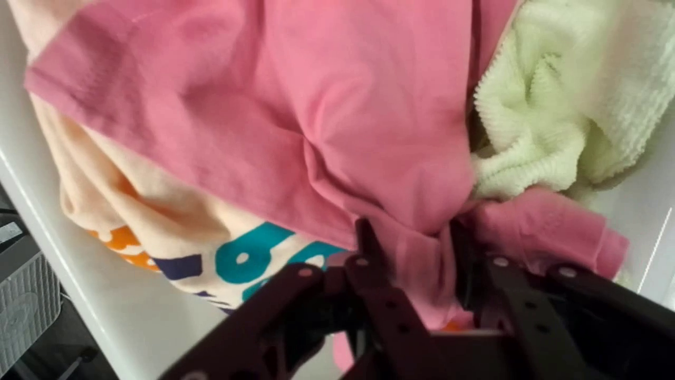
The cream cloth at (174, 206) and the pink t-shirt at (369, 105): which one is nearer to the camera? pink t-shirt
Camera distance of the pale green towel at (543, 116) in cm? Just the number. 15.6
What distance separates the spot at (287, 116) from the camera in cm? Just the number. 15.7
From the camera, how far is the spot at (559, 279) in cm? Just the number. 11.7
